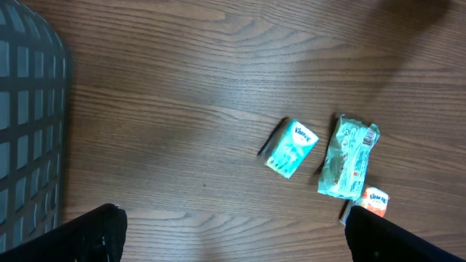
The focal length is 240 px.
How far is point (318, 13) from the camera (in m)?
0.33
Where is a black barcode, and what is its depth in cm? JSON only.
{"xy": [369, 137], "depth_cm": 34.9}
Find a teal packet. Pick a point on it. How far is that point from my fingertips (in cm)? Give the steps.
Where the fingertips would meet: pixel (231, 215), depth ≈ 9.5 cm
Teal packet: pixel (354, 137), depth ≈ 34.3 cm
Ahead = object depth - fingertip depth = 34.3 - 9.5 = 24.8 cm
Right of the fingertips ≈ 17.7 cm
Down from the fingertips ≈ -2.4 cm
Distance = √(ahead² + right² + down²) = √(24.8² + 17.7² + (-2.4)²) = 30.6 cm
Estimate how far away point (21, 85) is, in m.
0.18
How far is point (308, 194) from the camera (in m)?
0.38
